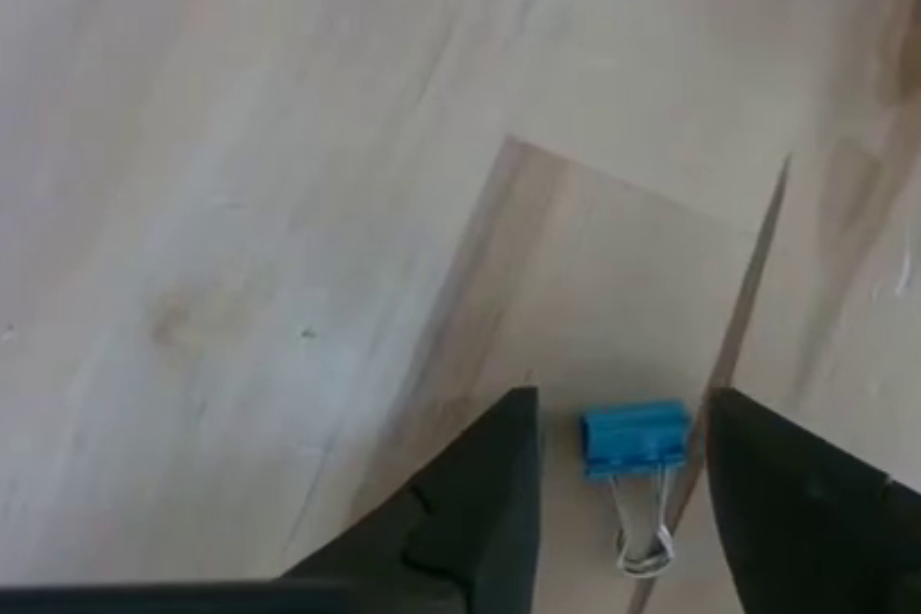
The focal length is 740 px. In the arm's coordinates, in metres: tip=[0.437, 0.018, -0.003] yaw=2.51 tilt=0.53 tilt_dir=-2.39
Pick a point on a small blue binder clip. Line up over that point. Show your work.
Small blue binder clip: at (634, 440)
Where the gripper would land: (638, 417)
Offset right in the image ≈ -0.001 m
Offset up in the image ≈ -0.003 m
Image right, in the arm's axes = (cos(yaw), sin(yaw)) = (cos(2.51), sin(2.51)) = (-0.807, 0.590)
Image up, in the arm's axes = (-sin(yaw), cos(yaw)) = (-0.590, -0.807)
Move = offset right × image right + offset up × image up = -0.001 × (-0.807, 0.590) + (-0.003) × (-0.590, -0.807) = (0.003, 0.002) m
New position = tip + move = (0.437, 0.018) + (0.003, 0.002) = (0.440, 0.020) m
Length of the move = √(0.003² + 0.002²) = 0.004 m
Lined up before moving (within 0.02 m)? 0.004 < 0.02, so yes
